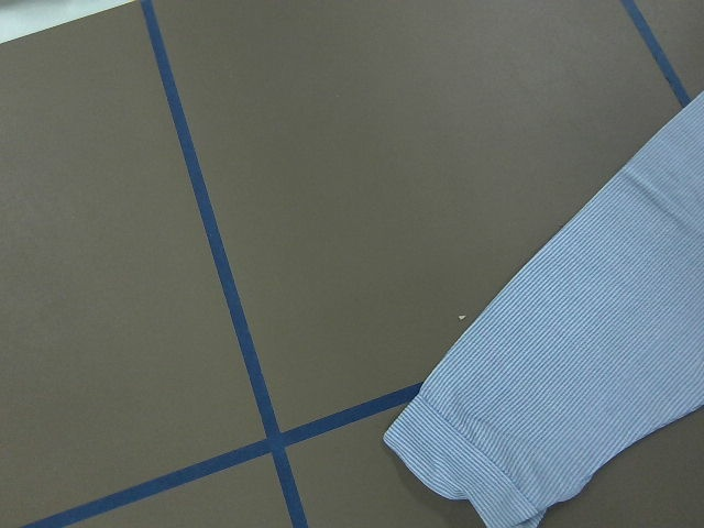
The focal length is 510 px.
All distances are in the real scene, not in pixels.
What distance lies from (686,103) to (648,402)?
24.8cm

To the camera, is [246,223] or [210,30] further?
[210,30]

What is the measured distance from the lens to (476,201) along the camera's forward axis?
1.326 ft

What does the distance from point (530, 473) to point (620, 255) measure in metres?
0.17

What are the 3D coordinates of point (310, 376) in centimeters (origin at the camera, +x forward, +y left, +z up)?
(37.5, 3.1, -8.1)

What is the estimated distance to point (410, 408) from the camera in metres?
0.36

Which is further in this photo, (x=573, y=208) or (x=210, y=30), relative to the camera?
(x=210, y=30)

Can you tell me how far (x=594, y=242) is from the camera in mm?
391

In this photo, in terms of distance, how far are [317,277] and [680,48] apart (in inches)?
14.36

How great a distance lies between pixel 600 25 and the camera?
1.441 feet

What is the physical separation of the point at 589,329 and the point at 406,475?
17.0 centimetres

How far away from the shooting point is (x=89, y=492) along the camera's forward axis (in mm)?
358

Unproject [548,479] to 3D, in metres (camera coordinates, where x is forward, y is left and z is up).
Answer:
(0.348, -0.133, -0.144)

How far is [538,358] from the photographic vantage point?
1.221 feet

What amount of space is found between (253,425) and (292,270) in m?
0.12

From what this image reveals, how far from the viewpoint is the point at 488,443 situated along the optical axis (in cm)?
35.4

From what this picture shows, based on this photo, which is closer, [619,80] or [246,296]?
[246,296]

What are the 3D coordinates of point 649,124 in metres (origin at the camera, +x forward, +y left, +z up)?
(0.418, -0.243, 0.116)

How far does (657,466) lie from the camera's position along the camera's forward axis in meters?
0.36

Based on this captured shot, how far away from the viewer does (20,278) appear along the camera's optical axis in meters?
0.40

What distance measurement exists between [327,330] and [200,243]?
121 millimetres
